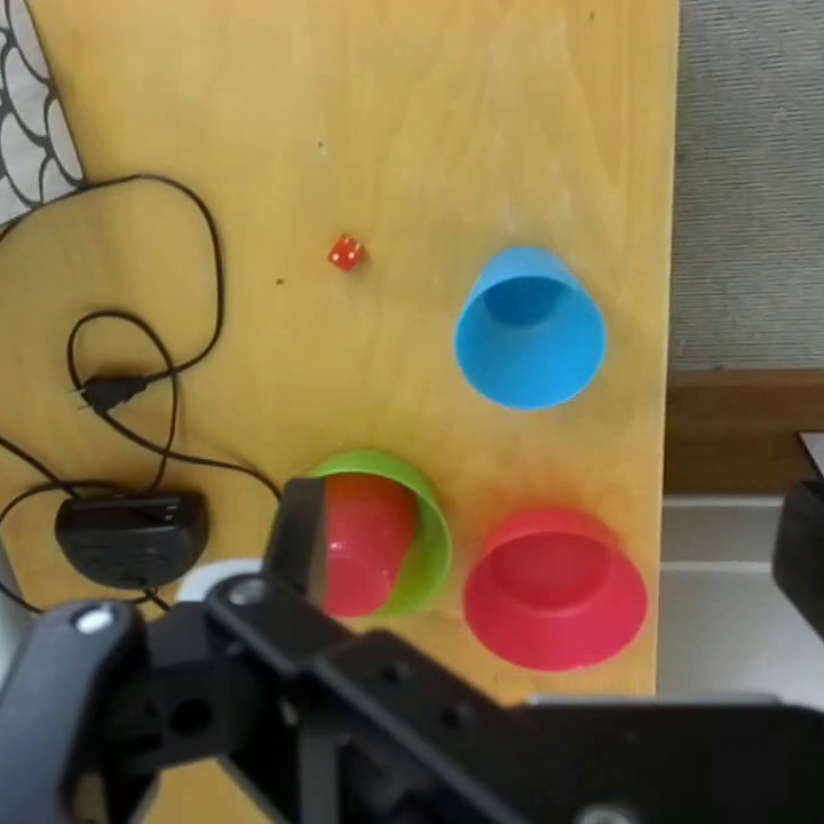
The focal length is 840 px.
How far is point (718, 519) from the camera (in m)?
1.28
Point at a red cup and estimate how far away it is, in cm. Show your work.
Pixel: (553, 585)
Opposite edges: (481, 641), (617, 548)
Size in the image = √((617 - 481)² + (641 - 548)²) = 165 px
Physical size ≈ 11.3 cm
Depth = focal length · physical size / size in the image = 840 · 11.3 / 165 = 57.5 cm
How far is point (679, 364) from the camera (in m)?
1.29
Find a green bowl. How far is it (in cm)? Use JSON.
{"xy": [426, 562], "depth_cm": 57.9}
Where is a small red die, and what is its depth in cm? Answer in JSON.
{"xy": [345, 255], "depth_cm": 49.4}
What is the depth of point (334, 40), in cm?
44.6
